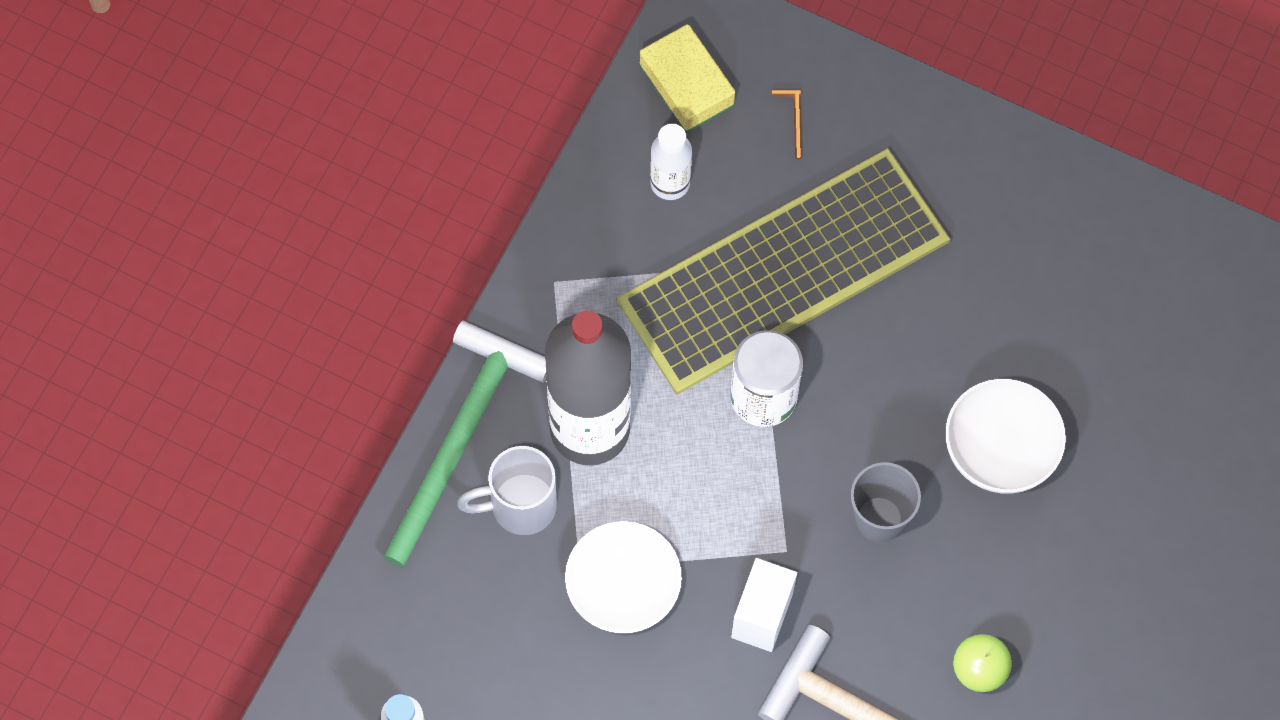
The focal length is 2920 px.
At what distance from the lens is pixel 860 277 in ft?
10.648

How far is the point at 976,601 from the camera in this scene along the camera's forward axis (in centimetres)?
313.3

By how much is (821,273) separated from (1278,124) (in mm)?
1245

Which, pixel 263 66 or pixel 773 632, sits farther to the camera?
pixel 263 66

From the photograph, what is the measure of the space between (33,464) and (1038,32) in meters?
1.573

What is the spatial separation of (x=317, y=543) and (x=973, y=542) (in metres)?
1.163

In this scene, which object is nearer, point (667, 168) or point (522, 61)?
point (667, 168)

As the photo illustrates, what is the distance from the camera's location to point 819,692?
3072 mm

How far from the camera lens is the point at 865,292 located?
3.258m

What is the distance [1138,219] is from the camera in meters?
3.292

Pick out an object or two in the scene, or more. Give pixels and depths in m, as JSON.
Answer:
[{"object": "hammer", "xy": [462, 427], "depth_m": 3.172}, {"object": "cup", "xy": [884, 500], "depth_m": 3.168}]

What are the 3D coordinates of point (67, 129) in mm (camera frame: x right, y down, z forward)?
(-827, -333, 4214)

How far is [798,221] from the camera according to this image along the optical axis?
3272 mm

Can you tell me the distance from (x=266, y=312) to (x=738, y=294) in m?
1.085

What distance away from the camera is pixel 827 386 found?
10.560ft

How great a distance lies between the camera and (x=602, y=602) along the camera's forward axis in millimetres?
3125

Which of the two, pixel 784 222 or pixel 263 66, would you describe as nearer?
pixel 784 222

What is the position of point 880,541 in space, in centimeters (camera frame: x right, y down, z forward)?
(26.0, 19.6, 315.1)
